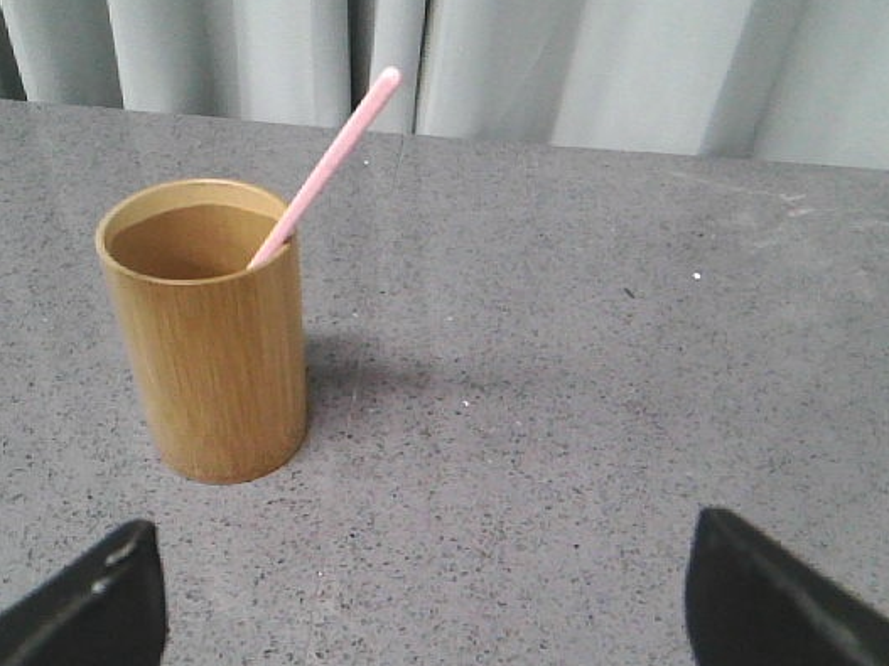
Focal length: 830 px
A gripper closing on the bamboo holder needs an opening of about 3in.
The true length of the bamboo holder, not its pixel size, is 6in.
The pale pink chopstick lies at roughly 13in from the camera.
